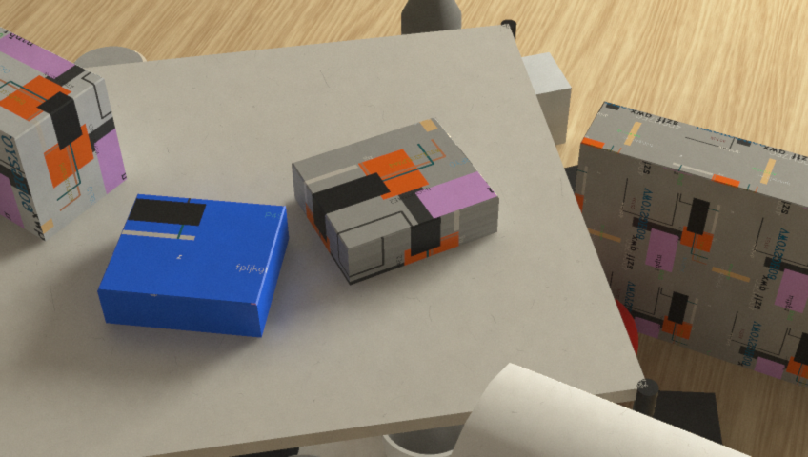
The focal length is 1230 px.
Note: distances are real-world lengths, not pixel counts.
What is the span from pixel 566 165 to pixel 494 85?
438 mm

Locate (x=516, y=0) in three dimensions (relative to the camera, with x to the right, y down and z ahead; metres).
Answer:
(0.129, -0.260, 1.399)

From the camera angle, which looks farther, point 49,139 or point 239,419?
point 49,139

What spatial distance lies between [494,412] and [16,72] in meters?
0.392

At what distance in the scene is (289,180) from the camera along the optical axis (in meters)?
0.710

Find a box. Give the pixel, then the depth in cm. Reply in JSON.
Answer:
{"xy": [394, 199], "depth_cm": 65.7}

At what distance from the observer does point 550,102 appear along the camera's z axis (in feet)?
3.861

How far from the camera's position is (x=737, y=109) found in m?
1.256

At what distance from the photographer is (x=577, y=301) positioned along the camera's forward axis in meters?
0.641

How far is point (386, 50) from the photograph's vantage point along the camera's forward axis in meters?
0.799

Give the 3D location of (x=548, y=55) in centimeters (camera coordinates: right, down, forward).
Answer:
(14.2, -17.0, 120.8)

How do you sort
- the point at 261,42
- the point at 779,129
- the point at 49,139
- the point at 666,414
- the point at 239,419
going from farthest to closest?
the point at 261,42
the point at 779,129
the point at 666,414
the point at 49,139
the point at 239,419

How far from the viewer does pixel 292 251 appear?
66.9 centimetres

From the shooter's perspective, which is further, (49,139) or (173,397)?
(49,139)

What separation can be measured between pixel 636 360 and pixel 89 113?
0.317m

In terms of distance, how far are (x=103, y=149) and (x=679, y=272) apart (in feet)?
1.614

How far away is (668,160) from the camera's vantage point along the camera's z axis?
3.010 ft

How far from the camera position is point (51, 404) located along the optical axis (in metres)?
0.597
